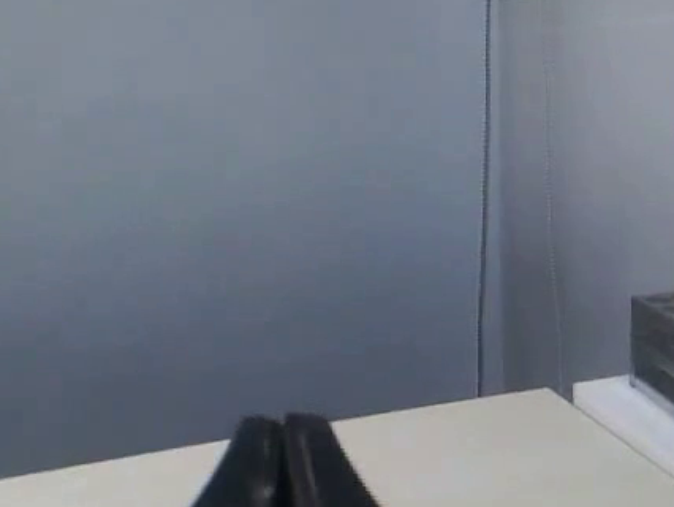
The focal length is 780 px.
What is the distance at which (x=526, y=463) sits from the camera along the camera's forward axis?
0.632m

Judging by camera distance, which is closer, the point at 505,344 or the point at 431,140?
the point at 431,140

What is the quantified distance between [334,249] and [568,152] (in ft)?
0.990

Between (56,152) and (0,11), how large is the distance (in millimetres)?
144

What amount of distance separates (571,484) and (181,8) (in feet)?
1.889

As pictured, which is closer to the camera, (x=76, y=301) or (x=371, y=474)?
(x=371, y=474)

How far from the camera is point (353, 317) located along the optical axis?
3.107ft

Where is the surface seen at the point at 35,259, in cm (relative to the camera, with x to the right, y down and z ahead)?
(-32.3, 0.6, 81.9)

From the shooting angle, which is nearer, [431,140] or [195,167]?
[195,167]

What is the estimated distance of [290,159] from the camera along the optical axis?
2.871 ft

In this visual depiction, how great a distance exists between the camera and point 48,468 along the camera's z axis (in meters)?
0.877

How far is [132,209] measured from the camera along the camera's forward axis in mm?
837

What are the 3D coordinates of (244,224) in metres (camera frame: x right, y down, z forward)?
(-0.105, -0.033, 0.879)

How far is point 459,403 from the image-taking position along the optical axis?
29.13 inches

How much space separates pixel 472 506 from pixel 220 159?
0.458 metres

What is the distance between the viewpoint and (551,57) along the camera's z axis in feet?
3.022

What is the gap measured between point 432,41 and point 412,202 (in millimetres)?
182

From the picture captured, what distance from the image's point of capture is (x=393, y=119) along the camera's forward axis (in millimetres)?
897

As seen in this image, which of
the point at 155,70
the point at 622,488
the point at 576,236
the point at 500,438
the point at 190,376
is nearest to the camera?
the point at 622,488

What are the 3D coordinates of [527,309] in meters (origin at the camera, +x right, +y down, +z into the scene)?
(0.239, 0.071, 1.000)

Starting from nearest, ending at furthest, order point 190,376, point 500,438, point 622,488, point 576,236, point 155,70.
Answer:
point 622,488 < point 500,438 < point 155,70 < point 190,376 < point 576,236

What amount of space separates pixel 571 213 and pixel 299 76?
374 millimetres

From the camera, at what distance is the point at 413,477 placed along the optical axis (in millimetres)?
619
